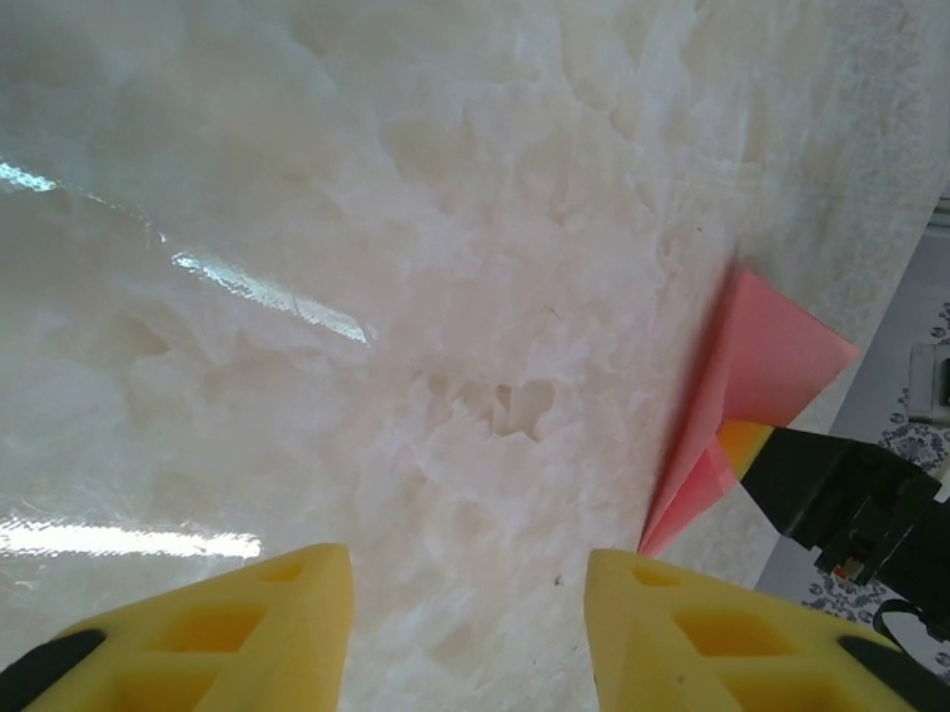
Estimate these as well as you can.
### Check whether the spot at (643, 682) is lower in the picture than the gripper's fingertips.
Yes

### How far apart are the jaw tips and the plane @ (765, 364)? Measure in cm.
Around 32.0 cm

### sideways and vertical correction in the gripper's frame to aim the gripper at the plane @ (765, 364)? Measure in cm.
18.0 cm right, then 8.6 cm down

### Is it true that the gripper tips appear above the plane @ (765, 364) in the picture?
No

